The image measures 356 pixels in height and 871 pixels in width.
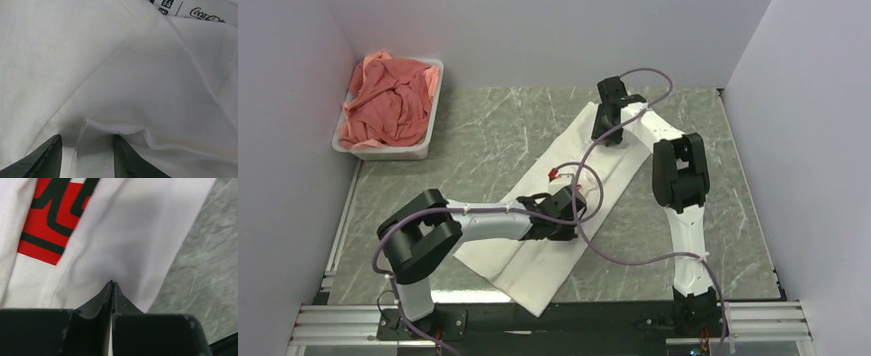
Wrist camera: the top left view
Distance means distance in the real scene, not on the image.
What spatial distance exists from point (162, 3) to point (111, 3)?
0.086 ft

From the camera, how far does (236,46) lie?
0.446 ft

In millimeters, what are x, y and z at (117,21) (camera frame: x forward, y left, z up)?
(132, 1, 35)

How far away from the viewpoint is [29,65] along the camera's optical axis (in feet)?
0.467

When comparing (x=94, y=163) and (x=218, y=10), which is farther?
(x=94, y=163)

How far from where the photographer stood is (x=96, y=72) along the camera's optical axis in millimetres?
138

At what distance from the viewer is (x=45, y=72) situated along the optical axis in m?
0.142

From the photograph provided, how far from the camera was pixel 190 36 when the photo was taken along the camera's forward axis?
5.35 inches

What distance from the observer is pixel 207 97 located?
5.63 inches

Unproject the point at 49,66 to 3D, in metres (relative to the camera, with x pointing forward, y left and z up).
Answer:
(0.141, 0.040, 0.013)

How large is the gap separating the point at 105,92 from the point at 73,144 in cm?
4.0

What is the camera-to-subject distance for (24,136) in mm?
150

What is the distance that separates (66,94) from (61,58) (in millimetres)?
20

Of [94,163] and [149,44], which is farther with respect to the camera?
[94,163]

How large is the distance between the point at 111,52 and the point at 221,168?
0.097 metres

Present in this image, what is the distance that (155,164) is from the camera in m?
0.150

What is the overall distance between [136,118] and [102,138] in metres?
0.024

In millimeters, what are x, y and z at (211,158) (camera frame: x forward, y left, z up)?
(148, -54, -41)

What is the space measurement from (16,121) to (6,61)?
1.50 inches

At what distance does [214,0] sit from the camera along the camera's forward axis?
0.432ft
